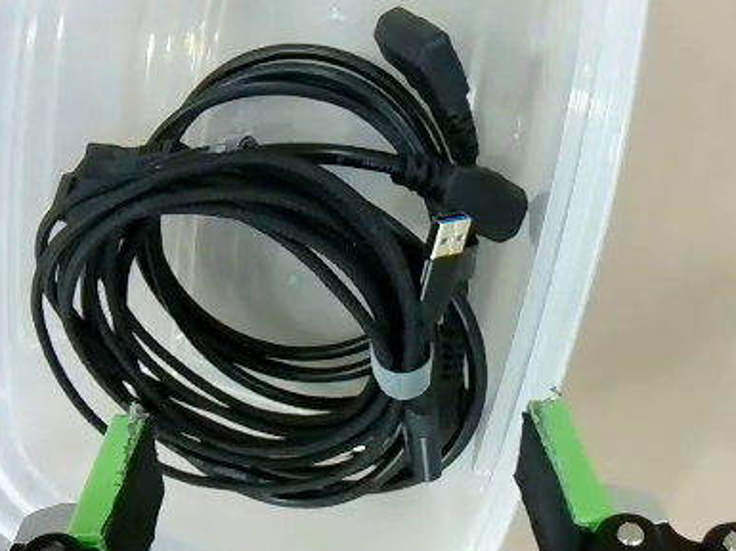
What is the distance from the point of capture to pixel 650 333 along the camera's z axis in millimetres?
281

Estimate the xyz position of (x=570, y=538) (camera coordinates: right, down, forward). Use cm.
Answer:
(3.3, 4.3, 10.5)

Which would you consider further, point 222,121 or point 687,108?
point 222,121

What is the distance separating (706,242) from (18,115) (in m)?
0.28

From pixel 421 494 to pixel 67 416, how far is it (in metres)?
0.17

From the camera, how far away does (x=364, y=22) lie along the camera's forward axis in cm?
27.0

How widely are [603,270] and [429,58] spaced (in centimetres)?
12.0

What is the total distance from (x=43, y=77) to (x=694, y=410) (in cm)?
30.7

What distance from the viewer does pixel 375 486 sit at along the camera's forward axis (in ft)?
0.83

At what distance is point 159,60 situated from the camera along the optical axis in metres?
0.29

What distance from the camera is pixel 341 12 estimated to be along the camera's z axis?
271 millimetres

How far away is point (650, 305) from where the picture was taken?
27.8 centimetres

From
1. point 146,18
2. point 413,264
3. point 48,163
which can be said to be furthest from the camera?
point 146,18

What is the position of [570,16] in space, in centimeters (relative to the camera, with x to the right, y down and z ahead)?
(8.2, -10.3, 25.6)

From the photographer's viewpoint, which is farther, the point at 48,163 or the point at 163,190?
the point at 48,163

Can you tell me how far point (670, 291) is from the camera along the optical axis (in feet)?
0.90

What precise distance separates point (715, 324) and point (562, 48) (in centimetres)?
13.3

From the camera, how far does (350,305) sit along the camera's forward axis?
0.21m

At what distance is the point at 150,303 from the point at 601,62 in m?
0.23

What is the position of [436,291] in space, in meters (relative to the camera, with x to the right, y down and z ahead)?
(0.020, 0.005, 0.203)

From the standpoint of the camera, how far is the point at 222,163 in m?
0.20

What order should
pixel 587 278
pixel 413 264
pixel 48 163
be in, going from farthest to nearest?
pixel 48 163
pixel 413 264
pixel 587 278

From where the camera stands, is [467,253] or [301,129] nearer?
[467,253]
